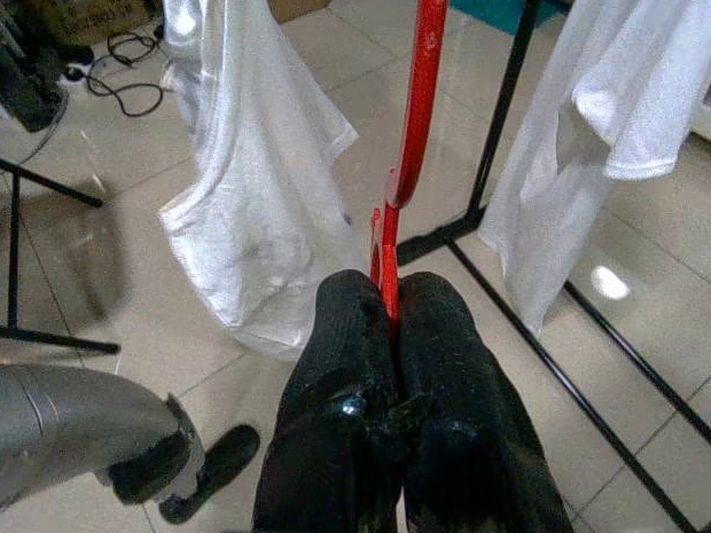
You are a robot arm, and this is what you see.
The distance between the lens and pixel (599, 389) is 31 in.
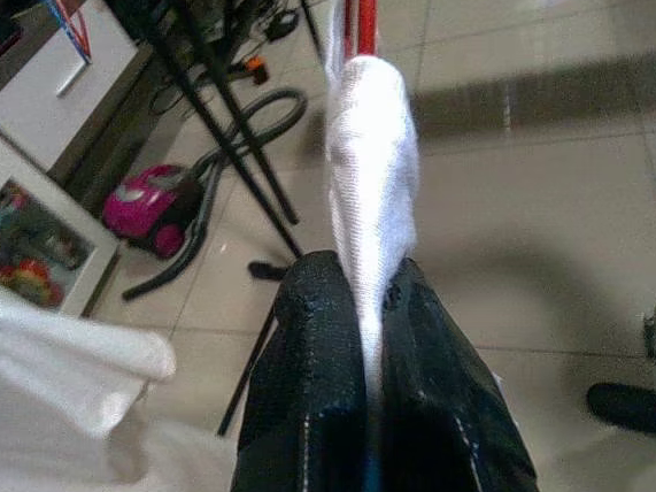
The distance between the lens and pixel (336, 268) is 3 in.
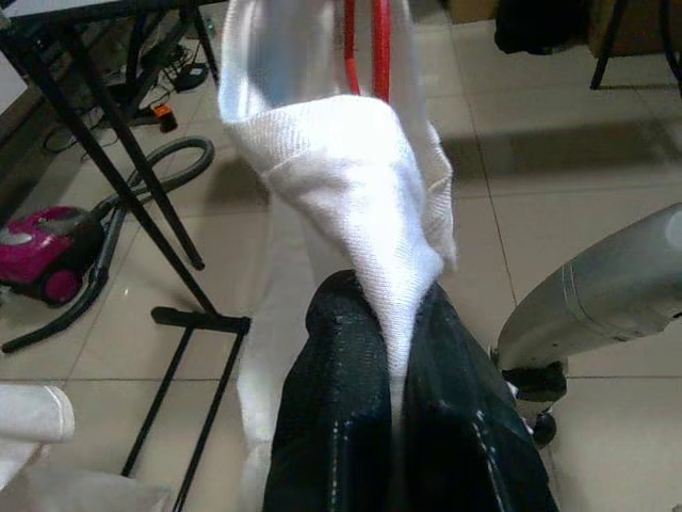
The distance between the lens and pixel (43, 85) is 24 in.
